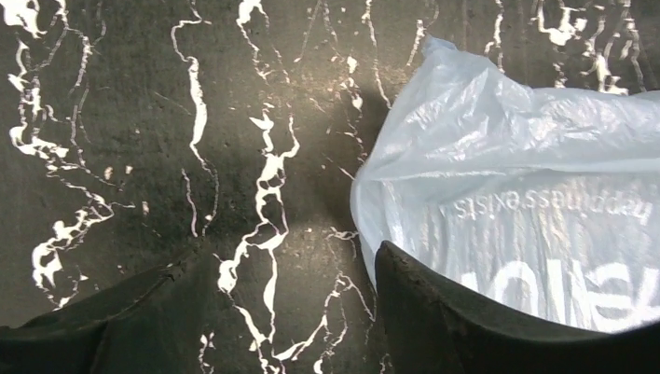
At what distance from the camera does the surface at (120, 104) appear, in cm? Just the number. 21.9
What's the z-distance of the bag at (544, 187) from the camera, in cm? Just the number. 22.4
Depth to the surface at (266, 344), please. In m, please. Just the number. 0.252
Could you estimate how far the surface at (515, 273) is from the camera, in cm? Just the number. 22.8
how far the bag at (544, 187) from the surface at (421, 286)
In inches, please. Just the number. 6.2
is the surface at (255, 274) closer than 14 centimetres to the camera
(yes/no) No
